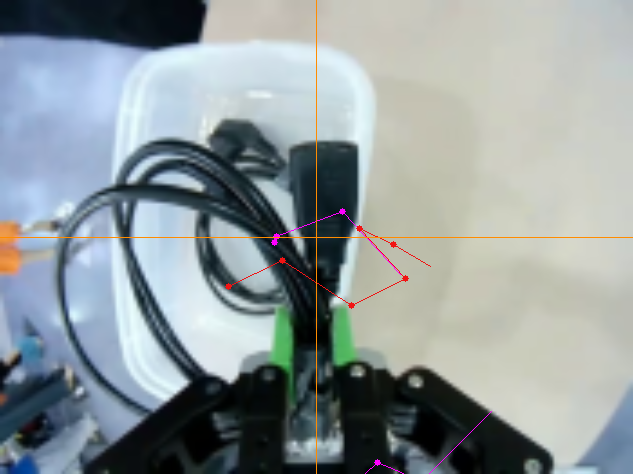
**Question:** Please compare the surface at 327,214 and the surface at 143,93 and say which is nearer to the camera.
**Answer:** The surface at 327,214

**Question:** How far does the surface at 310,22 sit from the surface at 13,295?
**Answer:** 323.4 centimetres

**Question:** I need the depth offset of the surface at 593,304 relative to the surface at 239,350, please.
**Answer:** -11.8 centimetres

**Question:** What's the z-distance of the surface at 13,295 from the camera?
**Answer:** 222.4 centimetres

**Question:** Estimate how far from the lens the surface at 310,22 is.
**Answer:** 31.1 centimetres

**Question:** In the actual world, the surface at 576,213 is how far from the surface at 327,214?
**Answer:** 29.4 centimetres

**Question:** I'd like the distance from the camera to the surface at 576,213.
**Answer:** 28.1 centimetres

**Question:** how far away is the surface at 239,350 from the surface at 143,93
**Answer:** 30.0 centimetres

